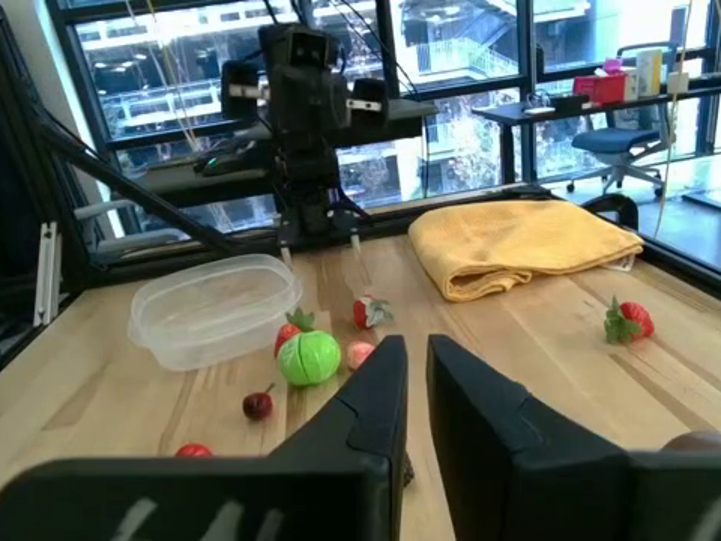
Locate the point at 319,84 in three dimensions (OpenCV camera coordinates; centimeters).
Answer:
(-4.4, -20.0, 52.6)

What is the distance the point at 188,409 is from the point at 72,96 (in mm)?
3216

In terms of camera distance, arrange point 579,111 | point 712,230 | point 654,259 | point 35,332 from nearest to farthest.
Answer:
point 654,259 < point 35,332 < point 579,111 < point 712,230

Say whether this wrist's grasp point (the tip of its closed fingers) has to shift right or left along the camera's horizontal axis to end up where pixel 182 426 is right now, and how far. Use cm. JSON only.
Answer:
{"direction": "left", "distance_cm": 15.5}

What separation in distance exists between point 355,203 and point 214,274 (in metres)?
0.254

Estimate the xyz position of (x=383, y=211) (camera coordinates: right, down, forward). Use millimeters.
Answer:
(40, -101, 834)

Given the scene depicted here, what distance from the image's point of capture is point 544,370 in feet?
1.266

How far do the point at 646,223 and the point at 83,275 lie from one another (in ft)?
9.714

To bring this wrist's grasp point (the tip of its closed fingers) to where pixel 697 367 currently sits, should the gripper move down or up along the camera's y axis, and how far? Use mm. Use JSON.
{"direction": "down", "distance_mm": 54}

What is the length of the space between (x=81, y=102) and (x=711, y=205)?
3947 mm

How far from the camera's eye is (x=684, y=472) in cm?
3.4

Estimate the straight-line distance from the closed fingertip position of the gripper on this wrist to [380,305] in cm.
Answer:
38.6

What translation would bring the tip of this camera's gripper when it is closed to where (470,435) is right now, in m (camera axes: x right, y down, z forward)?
(0.003, 0.005, -0.037)

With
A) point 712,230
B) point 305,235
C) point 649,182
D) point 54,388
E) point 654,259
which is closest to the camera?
point 54,388

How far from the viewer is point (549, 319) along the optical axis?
1.500ft

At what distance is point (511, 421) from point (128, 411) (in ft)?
1.397

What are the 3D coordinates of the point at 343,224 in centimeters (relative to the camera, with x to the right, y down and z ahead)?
(-2.6, -7.1, 76.0)

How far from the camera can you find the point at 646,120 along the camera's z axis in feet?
10.208

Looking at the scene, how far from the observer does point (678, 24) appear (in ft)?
10.234

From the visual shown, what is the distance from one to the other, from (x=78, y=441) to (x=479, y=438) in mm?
419

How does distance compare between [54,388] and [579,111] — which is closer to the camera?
[54,388]

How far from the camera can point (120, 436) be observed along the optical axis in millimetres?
387

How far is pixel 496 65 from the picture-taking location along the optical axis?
10.981 feet

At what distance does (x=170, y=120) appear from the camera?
10.761 feet

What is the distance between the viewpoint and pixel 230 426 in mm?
381

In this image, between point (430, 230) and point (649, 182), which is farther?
point (649, 182)

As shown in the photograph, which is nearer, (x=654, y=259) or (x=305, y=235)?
(x=654, y=259)
